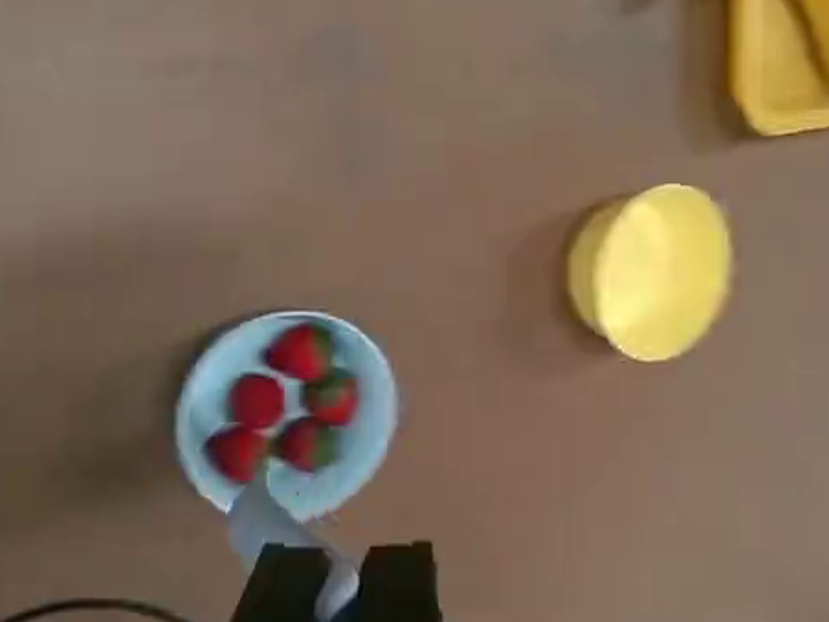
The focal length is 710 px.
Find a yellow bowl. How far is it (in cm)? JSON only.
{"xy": [650, 261], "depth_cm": 52.1}
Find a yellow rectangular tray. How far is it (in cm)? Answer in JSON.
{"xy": [780, 87], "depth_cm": 54.1}
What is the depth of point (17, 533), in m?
0.374
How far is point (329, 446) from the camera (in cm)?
40.8
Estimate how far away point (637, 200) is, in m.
0.447
